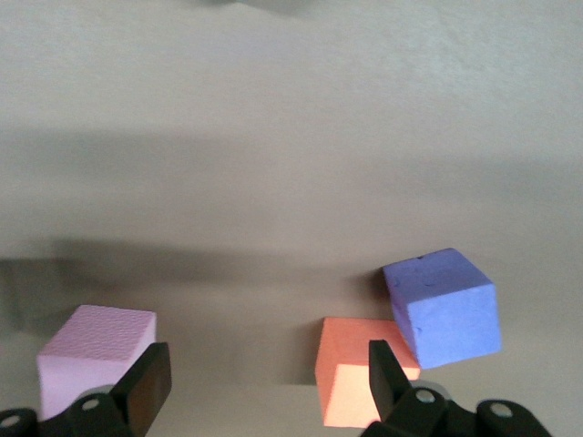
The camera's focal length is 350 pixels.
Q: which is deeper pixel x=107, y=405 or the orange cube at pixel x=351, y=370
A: The orange cube at pixel x=351, y=370.
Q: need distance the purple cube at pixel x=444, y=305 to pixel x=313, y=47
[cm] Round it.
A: Close to 19 cm.
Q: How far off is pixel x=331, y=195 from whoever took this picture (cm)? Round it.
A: 27 cm.
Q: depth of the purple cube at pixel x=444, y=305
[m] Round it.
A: Roughly 0.24 m.
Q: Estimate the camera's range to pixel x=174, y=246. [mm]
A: Somewhere near 273 mm.
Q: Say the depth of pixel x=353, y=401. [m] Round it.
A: I'd say 0.26 m.
